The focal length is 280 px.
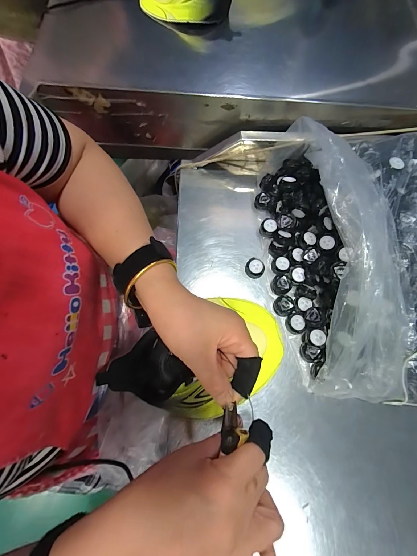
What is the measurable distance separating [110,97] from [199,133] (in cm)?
13.2

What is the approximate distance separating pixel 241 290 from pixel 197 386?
14.2 centimetres

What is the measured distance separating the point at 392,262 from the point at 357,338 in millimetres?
100

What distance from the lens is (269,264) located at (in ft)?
1.355

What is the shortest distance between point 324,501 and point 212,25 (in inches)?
31.53

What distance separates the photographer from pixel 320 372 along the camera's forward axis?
35.8cm

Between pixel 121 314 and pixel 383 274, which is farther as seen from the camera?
pixel 121 314

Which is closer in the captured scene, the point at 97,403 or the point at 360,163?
the point at 360,163

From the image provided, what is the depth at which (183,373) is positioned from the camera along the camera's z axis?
31.8 centimetres

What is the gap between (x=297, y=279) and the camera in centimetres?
38.8

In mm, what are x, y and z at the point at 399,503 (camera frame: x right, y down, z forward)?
(226, 260, 340)

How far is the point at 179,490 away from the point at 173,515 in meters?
0.014

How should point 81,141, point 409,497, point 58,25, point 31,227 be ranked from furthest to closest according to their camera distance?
point 58,25, point 409,497, point 81,141, point 31,227

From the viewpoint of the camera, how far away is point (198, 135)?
41.7 cm

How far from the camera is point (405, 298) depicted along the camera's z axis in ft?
1.001

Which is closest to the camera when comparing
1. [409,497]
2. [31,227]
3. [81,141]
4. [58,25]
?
[31,227]

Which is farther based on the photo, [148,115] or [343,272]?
[148,115]

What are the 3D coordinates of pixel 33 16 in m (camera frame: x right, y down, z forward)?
(-0.458, -0.692, 0.682)

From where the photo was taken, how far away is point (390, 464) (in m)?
0.349

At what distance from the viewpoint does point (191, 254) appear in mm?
414

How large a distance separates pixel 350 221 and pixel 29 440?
35.5 cm

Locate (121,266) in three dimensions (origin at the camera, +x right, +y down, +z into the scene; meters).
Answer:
(-0.087, -0.015, 0.288)

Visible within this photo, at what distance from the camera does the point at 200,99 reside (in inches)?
13.90
